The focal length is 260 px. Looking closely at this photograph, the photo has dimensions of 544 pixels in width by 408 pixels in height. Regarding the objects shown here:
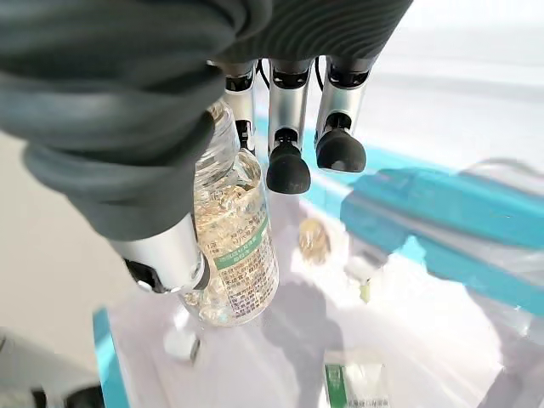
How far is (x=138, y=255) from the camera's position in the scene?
67 mm

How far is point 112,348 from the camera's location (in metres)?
0.320

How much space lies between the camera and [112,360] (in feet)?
1.023

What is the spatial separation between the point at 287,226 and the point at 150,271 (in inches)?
18.90

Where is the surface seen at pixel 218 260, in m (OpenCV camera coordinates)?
(-0.021, 0.022, 0.107)

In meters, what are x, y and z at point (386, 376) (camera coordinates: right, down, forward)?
(0.150, 0.217, 0.337)

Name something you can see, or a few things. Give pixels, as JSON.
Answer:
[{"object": "bottle", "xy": [235, 246]}]

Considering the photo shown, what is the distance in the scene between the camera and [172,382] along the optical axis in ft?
1.272

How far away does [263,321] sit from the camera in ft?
1.432

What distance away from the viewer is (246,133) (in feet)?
0.454

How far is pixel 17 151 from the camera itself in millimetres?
493

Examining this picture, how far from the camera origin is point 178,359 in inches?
15.97
